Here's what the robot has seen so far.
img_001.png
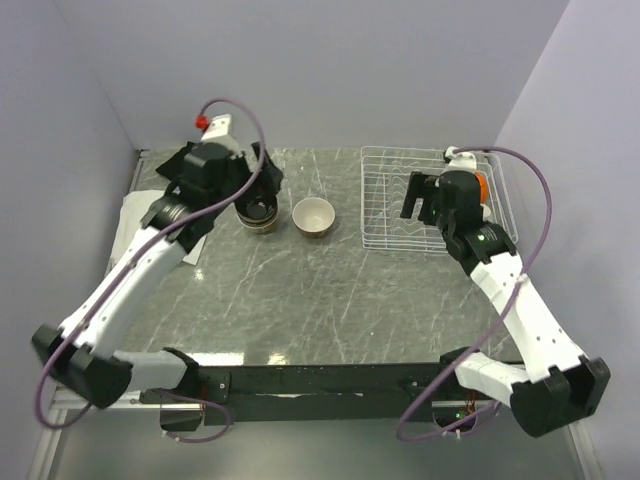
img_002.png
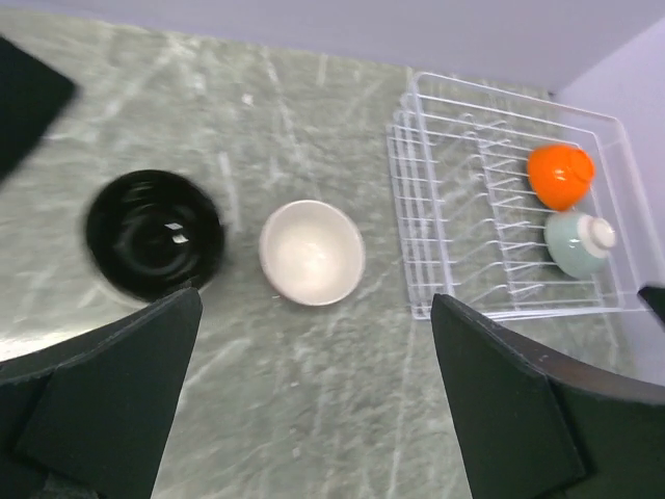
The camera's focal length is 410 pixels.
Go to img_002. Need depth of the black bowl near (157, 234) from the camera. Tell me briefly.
The camera is 14.6 inches from the black bowl near (157, 234).
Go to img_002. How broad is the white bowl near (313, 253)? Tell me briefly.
The white bowl near (313, 253): about 4.6 inches.
